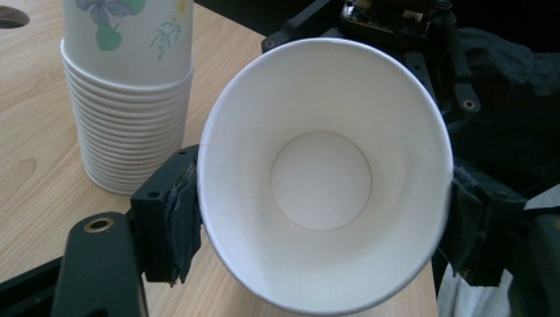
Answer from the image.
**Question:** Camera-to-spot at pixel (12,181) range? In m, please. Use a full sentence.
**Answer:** From the lens, the spot at pixel (12,181) is about 0.198 meters away.

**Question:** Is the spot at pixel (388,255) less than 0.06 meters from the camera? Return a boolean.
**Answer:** false

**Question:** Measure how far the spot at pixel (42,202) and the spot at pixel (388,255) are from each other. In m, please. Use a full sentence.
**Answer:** The real-world distance between the spot at pixel (42,202) and the spot at pixel (388,255) is approximately 0.225 meters.

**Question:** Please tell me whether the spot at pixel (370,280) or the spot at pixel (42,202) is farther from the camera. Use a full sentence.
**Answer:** Given the spot at pixel (370,280) and the spot at pixel (42,202), the farther one from the lens is the spot at pixel (42,202).

